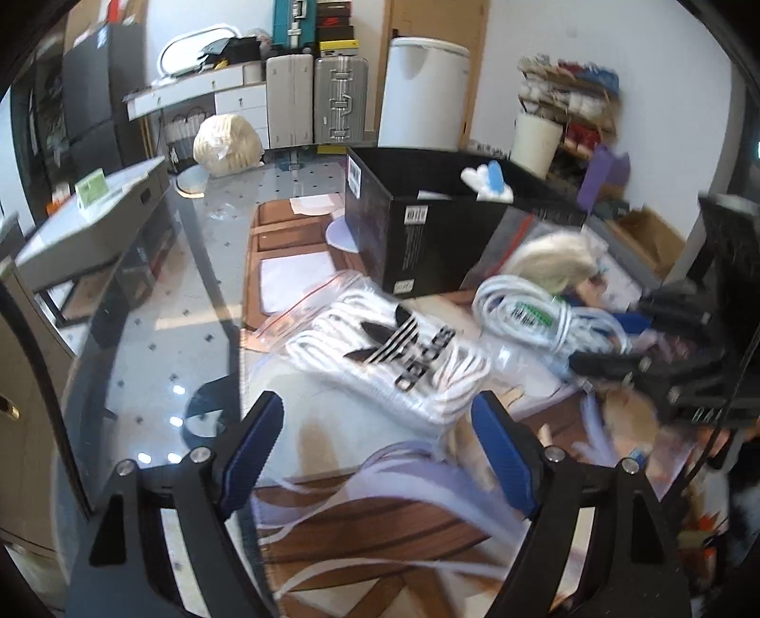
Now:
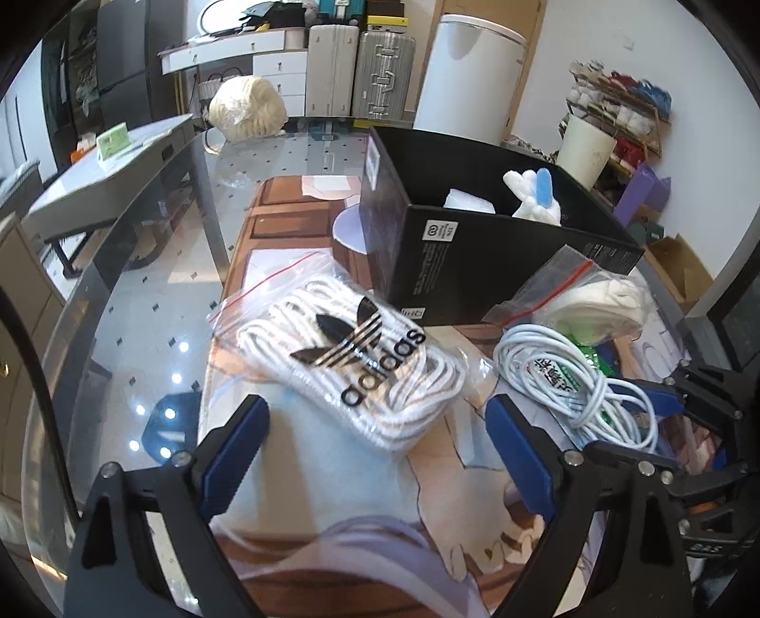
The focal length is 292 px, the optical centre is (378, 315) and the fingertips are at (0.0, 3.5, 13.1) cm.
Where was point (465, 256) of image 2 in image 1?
[437, 234]
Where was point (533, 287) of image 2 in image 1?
[493, 248]
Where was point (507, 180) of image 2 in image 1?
[464, 178]
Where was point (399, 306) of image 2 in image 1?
[392, 281]
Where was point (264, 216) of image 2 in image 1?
[265, 233]
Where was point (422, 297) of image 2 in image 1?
[410, 272]
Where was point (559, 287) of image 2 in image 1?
[513, 243]
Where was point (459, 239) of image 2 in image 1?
[430, 219]
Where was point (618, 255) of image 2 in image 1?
[563, 216]
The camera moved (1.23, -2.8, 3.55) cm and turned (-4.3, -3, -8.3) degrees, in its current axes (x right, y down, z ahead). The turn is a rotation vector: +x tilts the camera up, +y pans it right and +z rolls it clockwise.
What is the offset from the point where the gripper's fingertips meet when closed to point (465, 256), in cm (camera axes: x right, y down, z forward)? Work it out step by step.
Match in image 1: (437, 234)
Lens distortion: too large to triangulate
Estimated depth ≈ 11.9 cm
Right of the camera ≈ 3.7 cm
Down from the camera ≈ -2.5 cm
Offset = (right, down, depth) − fingertips = (3.7, -2.5, 11.9) − (0.0, 3.5, 13.1) = (3.7, -6.0, -1.2) cm
Is that point where the fingertips would close? no
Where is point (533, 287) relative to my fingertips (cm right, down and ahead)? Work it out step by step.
Match in image 1: (493, 248)
Lens distortion: large, but it mostly cancels out here
With the camera's turn undone = (493, 248) rotated by (4.3, 3, 8.3) degrees = (524, 242)
Parallax in y = 242 − 287 = -45 px
Pixels from centre = 242 − 315 = -73 px
Depth = (focal length × move down − pixels from centre × move ahead) ÷ parallax = (292 × (-2.8) − (-73) × 3.55) ÷ (-45) = (-817.6 − (-259.15)) ÷ (-45) = -558.45 ÷ (-45) = 12.4 cm
Right of the camera ≈ 7.4 cm
Down from the camera ≈ -1.3 cm
Offset = (right, down, depth) − fingertips = (7.4, -1.3, 12.4) − (0.0, 3.5, 13.1) = (7.4, -4.8, -0.7) cm
Is that point where the fingertips would close? no
